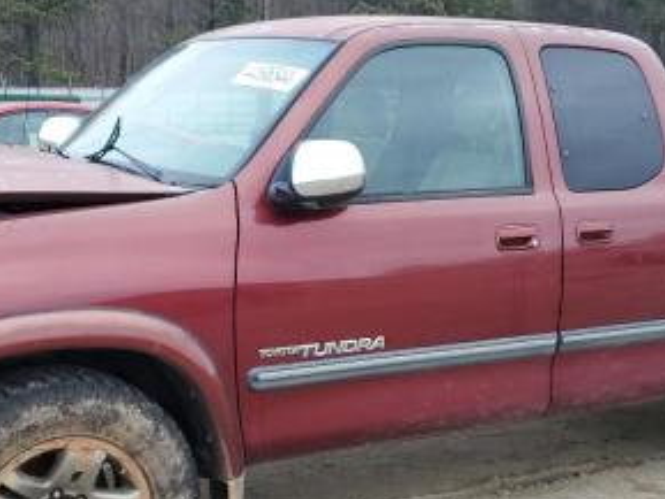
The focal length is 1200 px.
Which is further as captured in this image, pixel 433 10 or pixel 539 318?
pixel 433 10

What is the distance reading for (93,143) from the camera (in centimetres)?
457

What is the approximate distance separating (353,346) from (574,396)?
1096mm

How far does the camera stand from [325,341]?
152 inches

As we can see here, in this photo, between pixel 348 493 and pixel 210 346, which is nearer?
pixel 210 346

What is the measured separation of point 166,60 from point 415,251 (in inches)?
57.7

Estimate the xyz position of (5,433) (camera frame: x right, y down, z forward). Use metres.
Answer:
(-0.92, 0.52, 3.34)

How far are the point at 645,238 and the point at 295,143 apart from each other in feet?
5.00

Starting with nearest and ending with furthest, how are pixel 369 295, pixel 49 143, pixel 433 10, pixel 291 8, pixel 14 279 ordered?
pixel 14 279
pixel 369 295
pixel 49 143
pixel 433 10
pixel 291 8

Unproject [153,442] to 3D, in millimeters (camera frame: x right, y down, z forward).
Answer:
(-540, 582, 3577)

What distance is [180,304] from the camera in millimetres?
3583

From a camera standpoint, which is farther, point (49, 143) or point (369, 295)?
point (49, 143)

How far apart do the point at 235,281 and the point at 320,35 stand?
105cm

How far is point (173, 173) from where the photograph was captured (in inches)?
158

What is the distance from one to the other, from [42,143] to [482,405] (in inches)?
84.6

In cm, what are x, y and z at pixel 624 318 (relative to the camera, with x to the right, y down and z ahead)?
(112, 27, 459)

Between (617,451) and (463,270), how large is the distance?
200cm

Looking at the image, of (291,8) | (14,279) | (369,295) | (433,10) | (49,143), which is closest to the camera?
(14,279)

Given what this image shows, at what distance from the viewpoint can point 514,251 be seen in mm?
4250

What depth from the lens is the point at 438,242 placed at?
4080 millimetres

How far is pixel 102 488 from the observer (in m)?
3.59

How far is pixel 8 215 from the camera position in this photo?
352 centimetres

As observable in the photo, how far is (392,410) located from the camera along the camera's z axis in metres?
4.07
